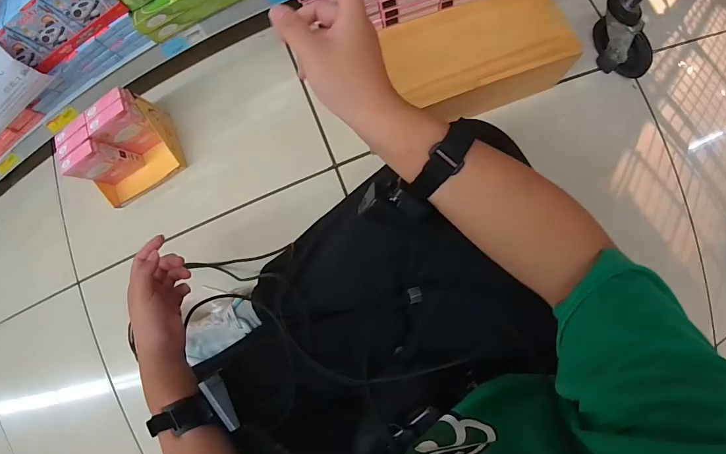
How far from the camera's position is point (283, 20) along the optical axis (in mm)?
298

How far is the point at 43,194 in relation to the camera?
90.2cm

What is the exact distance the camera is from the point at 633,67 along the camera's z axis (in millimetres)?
549

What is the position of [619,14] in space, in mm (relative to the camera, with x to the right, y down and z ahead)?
(405, -327, 472)

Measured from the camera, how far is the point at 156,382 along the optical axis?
384mm

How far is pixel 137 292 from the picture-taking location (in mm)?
402

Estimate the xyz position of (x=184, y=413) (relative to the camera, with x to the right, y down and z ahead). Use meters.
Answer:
(-0.191, 0.204, 0.374)

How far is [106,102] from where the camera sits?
530mm

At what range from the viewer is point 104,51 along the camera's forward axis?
20.33 inches

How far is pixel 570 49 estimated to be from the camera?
50.6 centimetres

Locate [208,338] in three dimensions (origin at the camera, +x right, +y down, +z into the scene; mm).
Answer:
(-237, 173, 579)

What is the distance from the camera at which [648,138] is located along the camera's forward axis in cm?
58.8
